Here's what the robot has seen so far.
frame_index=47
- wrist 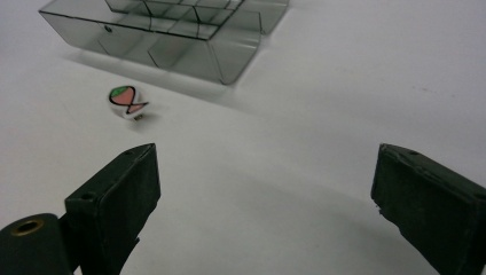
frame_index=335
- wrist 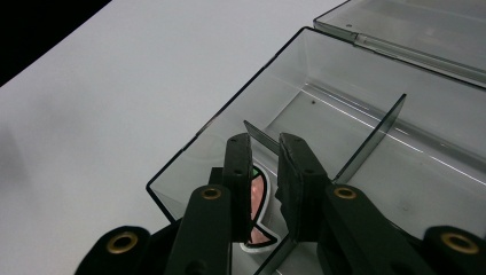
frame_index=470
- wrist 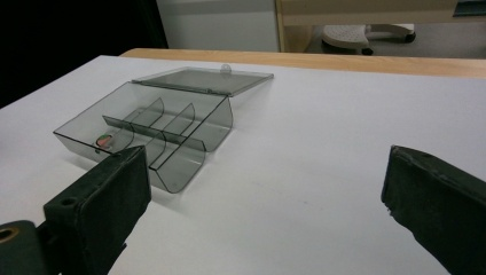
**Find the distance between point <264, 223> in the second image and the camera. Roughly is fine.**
Close to 13 cm.

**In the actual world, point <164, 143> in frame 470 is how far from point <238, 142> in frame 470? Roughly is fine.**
About 9 cm apart.

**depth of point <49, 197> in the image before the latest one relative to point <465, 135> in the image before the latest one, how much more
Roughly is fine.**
By about 8 cm.

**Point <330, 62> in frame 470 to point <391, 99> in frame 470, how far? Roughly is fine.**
Looks like 16 cm.

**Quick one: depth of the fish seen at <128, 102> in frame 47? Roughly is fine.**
Roughly 19 cm from the viewpoint.

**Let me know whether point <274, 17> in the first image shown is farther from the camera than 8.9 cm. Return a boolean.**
True

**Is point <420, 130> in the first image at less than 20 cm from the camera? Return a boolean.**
True

